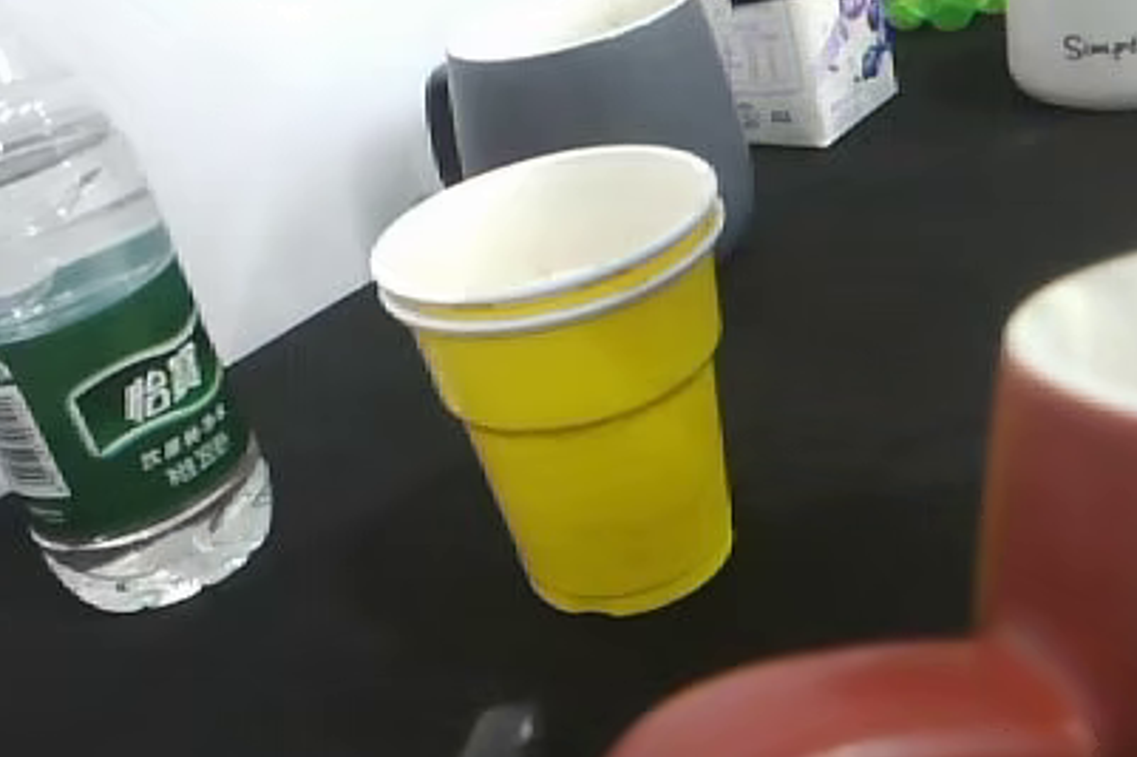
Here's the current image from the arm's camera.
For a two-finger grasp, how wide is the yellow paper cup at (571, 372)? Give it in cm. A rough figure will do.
roughly 6 centimeters
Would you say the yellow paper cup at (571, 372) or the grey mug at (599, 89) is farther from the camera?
the grey mug
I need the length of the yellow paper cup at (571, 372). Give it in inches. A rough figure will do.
roughly 4 inches
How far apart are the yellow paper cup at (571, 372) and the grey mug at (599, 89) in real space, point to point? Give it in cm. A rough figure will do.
roughly 17 centimeters
